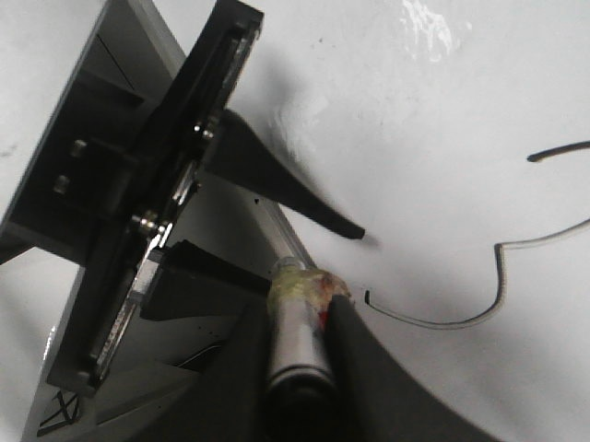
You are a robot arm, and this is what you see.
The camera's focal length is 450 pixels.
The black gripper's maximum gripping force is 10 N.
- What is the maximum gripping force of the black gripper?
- The black gripper's maximum gripping force is 10 N.
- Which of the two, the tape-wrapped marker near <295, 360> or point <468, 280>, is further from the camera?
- Point <468, 280>
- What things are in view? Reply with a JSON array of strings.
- ["black gripper", "marker-like cylinder with yellowish wrapping", "white surface", "thin dark lines"]
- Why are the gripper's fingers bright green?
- They aren't green; they're black.
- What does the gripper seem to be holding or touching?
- It seems to be holding or touching a pale, marker-like cylinder with a yellowish wrapping around part of it.
